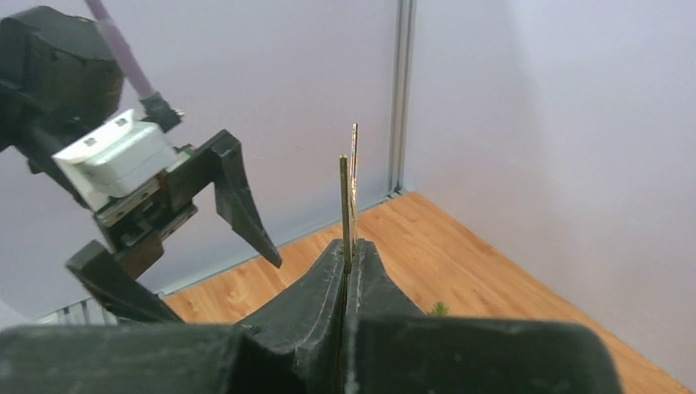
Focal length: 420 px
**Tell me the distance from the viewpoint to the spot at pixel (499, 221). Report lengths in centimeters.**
91.3 cm

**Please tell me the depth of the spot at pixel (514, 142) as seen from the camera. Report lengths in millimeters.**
810 mm

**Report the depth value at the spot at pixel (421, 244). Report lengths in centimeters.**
96.9 cm

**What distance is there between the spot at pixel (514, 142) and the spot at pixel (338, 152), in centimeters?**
40.6 cm

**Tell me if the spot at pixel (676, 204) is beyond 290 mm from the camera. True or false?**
true

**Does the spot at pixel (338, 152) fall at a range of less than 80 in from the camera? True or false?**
true

